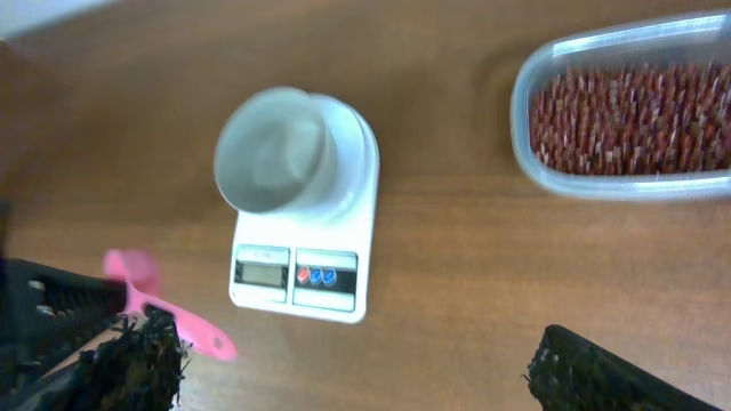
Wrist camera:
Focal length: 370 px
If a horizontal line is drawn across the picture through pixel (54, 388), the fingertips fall above it.
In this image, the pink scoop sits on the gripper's left.
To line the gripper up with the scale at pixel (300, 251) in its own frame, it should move 62 millimeters left and 123 millimeters down.
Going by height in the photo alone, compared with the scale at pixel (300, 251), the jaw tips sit lower.
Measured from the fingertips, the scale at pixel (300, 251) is 279 millimeters away.
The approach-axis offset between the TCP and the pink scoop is 138 millimeters.
